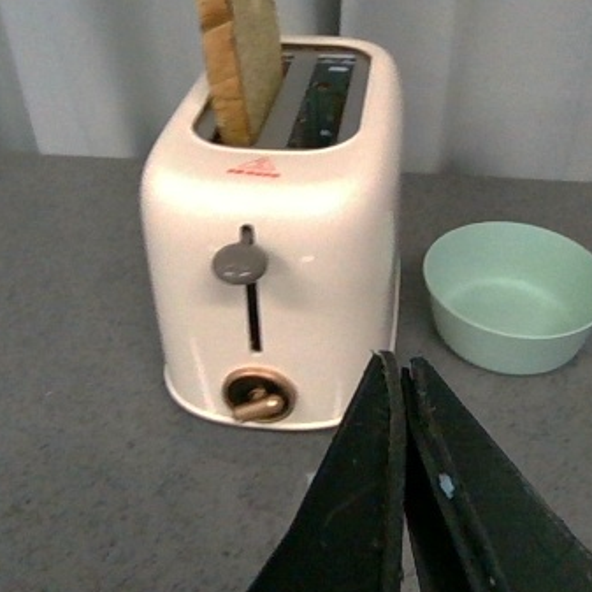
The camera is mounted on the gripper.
Q1. How far off is the bread slice @ (239, 41) from whoever took this picture? Roughly is fine.
A1. 35cm.

Q2. How far off is the cream toaster @ (271, 243) from whoever took this picture? Roughly is fine.
A2. 31cm.

Q3. How far off is the mint-green bowl @ (517, 296) from whoever took this picture? Roughly is fine.
A3. 51cm.

Q4. how far is it the cream toaster @ (271, 243) to the bread slice @ (239, 41)
Roughly is fine.
A4. 11cm.

Q5. Determine the physical width of the cream toaster @ (271, 243). Roughly is fine.
A5. 12cm.

